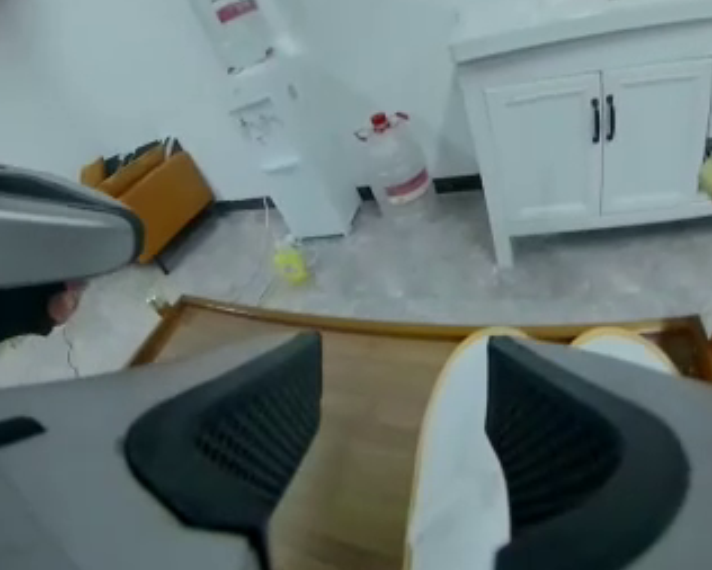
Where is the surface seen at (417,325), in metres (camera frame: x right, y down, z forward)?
(0.061, 0.042, 0.347)

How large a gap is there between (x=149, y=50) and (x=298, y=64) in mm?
1057

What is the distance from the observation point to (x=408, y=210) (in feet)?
4.653

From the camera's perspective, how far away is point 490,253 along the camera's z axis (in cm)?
121.1

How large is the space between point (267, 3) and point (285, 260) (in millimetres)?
1128

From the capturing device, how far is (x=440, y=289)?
1.220 m

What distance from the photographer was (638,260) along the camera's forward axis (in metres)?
0.898

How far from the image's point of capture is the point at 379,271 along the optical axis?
4.619ft

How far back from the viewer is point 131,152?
2295 millimetres

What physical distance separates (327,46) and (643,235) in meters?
1.431

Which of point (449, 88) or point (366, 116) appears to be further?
point (366, 116)

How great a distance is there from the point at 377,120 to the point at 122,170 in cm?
158.9

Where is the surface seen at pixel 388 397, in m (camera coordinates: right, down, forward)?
(0.028, 0.105, 0.325)

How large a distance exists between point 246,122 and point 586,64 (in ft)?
4.126

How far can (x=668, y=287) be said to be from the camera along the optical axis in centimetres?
80.6

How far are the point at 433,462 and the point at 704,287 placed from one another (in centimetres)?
107.8

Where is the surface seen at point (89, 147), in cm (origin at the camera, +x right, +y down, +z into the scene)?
(-246.8, -104.6, 254.5)

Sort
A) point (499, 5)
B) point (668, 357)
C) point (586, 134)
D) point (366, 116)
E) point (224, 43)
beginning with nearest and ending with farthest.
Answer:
point (668, 357) < point (586, 134) < point (499, 5) < point (224, 43) < point (366, 116)

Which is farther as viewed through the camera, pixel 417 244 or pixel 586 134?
pixel 417 244

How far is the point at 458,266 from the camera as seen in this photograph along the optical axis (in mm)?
1245

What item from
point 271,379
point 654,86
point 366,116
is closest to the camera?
point 271,379

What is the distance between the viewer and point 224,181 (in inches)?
82.85

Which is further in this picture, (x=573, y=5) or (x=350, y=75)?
(x=350, y=75)
